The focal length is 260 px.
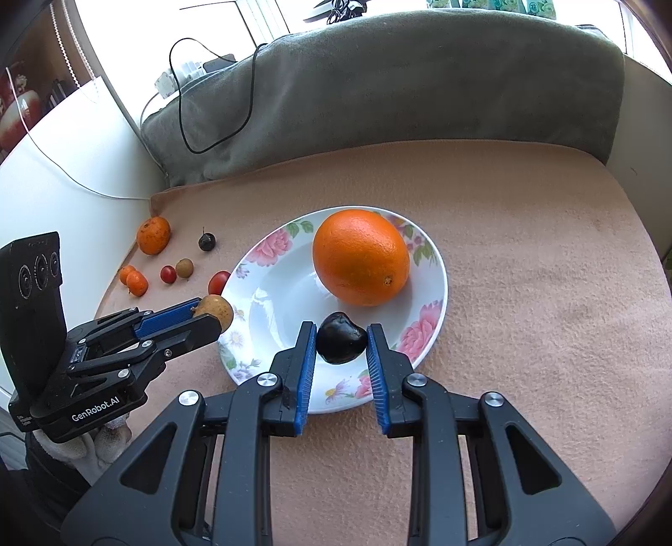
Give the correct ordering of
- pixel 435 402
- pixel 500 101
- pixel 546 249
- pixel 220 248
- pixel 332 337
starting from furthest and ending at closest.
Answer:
pixel 220 248 → pixel 500 101 → pixel 546 249 → pixel 332 337 → pixel 435 402

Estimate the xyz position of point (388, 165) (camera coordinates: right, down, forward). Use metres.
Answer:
(0.062, -0.123, 0.298)

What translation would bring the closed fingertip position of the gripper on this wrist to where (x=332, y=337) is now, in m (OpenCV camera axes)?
(-0.004, -0.004, -0.016)

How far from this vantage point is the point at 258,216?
329mm

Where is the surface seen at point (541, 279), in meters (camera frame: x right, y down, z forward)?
(0.159, 0.011, 0.157)

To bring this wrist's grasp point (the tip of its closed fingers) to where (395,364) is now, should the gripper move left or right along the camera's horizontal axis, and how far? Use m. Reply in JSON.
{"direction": "right", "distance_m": 0.020}

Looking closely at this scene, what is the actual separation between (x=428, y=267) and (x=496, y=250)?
0.237ft

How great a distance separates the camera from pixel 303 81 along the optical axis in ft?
0.83

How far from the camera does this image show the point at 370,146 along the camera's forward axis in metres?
0.32

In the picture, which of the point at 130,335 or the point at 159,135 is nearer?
the point at 130,335

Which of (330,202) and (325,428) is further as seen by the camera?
(330,202)

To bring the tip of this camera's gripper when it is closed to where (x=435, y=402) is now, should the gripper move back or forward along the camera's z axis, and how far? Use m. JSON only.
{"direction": "back", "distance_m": 0.063}

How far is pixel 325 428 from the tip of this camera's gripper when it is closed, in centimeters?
7.3

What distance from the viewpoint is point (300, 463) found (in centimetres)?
13.4

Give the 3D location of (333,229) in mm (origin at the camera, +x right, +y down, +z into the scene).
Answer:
(-3, -23, 170)

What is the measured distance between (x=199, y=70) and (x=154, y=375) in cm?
46.7

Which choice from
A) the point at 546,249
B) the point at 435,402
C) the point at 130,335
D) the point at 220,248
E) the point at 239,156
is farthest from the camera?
the point at 239,156

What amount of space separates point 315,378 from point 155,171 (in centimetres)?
58.9

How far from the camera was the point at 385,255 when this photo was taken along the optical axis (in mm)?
152

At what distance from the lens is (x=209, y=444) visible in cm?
6.1

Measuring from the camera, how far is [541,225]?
0.18m

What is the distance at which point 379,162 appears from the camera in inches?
12.00

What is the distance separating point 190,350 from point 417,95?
32.7 centimetres

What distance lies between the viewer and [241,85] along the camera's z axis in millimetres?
278

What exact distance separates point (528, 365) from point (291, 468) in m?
0.17

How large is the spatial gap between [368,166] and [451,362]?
0.817ft
